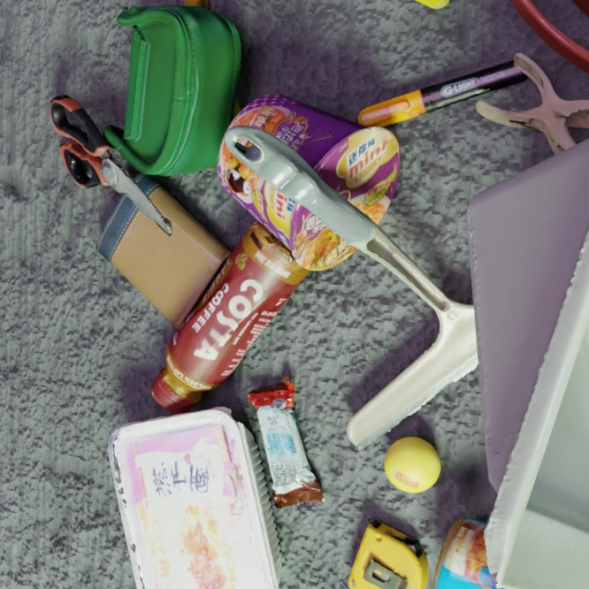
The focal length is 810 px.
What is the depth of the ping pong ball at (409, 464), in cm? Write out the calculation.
Endpoints: (383, 464), (441, 464)
Real size ≈ 4.2 cm
Apparent size = 441 − 383 = 58 px
Distance from the camera = focal length × real size ÷ apparent size = 810 × 4.2 ÷ 58 = 58.7 cm
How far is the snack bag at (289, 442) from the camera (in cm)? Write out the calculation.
Endpoints: (269, 387), (299, 503)
Real size ≈ 9.7 cm
Apparent size = √((299 − 269)² + (503 − 387)²) = 120 px
Distance from the camera = focal length × real size ÷ apparent size = 810 × 9.7 ÷ 120 = 65.5 cm
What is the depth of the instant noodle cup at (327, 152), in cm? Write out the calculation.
Endpoints: (218, 153), (388, 207)
Real size ≈ 13.0 cm
Apparent size = √((388 − 218)² + (207 − 153)²) = 178 px
Distance from the camera = focal length × real size ÷ apparent size = 810 × 13.0 ÷ 178 = 59.2 cm
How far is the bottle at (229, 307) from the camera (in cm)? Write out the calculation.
Endpoints: (281, 243), (160, 406)
Real size ≈ 16.5 cm
Apparent size = √((281 − 160)² + (406 − 243)²) = 203 px
Distance from the camera = focal length × real size ÷ apparent size = 810 × 16.5 ÷ 203 = 65.8 cm
